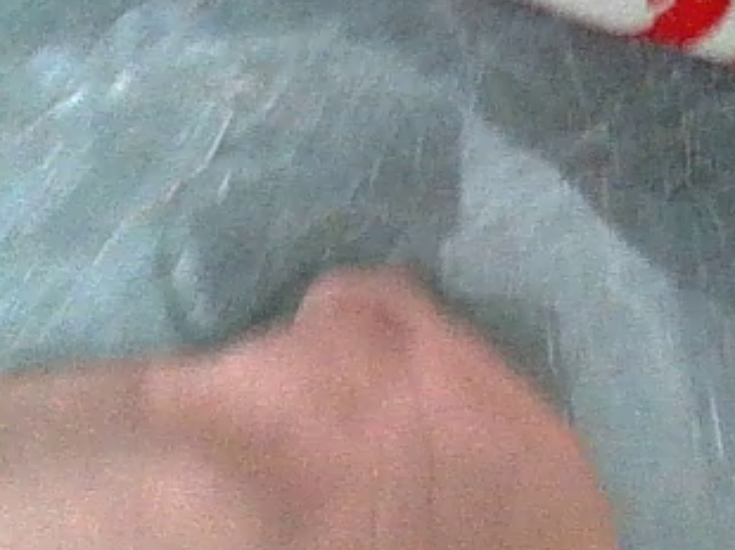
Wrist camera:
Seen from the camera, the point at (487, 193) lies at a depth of 0.141 m.
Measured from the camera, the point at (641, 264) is 0.142 m away.
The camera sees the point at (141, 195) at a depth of 0.141 m.
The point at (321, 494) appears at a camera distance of 0.146 m.
